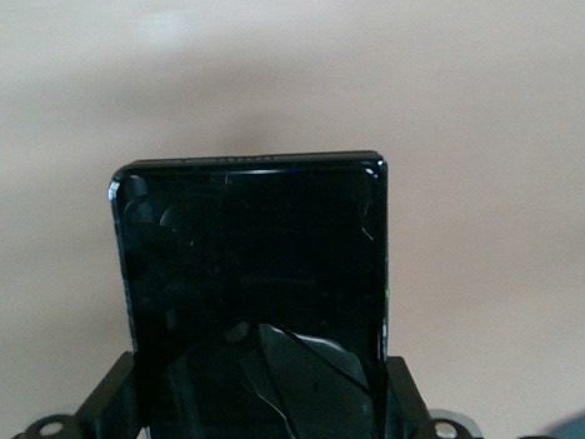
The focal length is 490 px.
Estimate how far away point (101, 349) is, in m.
0.297
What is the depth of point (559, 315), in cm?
35.4
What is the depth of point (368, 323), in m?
0.129
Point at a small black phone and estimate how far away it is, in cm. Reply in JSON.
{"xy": [255, 255], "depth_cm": 12.5}
